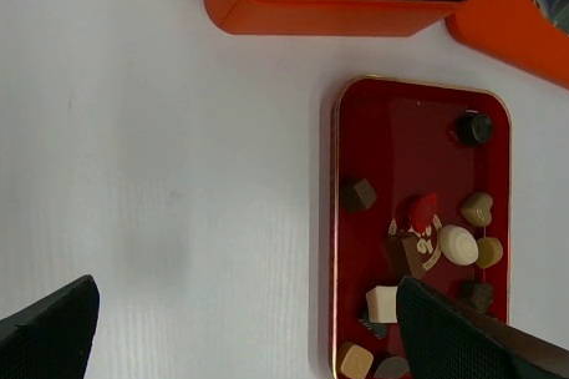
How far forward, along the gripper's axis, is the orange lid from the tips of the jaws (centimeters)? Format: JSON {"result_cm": 32.2}
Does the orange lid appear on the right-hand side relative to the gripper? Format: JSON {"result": true}
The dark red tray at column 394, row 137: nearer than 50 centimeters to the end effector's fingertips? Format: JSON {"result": true}
